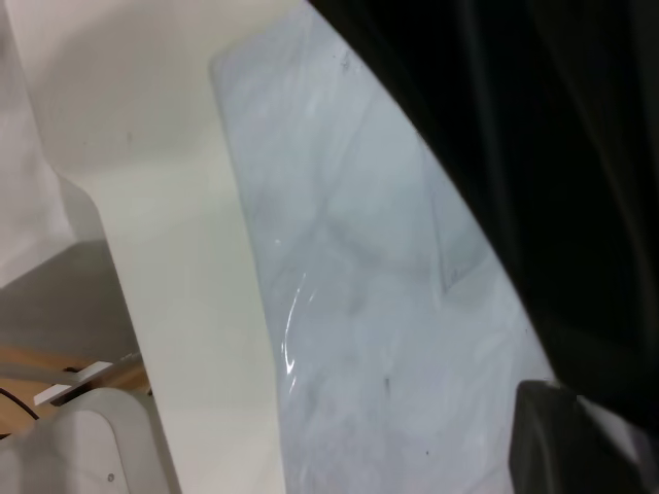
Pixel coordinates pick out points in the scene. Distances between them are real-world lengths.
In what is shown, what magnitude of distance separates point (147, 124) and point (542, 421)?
1.118 feet

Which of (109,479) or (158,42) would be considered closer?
(158,42)

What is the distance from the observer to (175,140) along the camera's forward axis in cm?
38.2

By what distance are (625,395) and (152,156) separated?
0.323m

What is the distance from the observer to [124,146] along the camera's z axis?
0.395 m

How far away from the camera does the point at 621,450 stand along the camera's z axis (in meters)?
0.118

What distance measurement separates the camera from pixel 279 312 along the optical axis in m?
0.326

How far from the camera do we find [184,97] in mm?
388

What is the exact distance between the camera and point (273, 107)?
0.361 meters

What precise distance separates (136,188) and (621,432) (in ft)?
1.057

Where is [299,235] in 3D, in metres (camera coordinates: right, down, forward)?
(-0.013, -0.009, 0.331)

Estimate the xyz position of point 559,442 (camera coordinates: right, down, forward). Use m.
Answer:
(0.037, 0.030, 0.099)

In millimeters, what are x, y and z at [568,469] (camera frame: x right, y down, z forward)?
(36, 32, 92)

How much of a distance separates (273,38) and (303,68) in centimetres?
3.3

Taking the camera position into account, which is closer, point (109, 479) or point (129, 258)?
point (129, 258)

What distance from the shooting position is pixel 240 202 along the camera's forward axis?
1.158ft

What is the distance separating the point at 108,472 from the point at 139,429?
4.9cm

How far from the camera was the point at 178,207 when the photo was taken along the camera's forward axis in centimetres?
36.8

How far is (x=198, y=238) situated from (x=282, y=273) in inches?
2.34

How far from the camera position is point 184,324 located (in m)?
0.345

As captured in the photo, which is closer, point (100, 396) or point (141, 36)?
point (141, 36)
